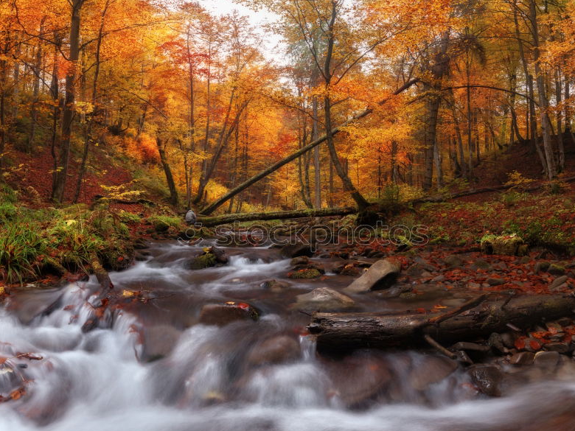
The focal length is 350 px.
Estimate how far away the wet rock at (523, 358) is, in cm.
357.2
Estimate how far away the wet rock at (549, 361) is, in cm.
350.4
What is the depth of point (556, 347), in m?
3.616
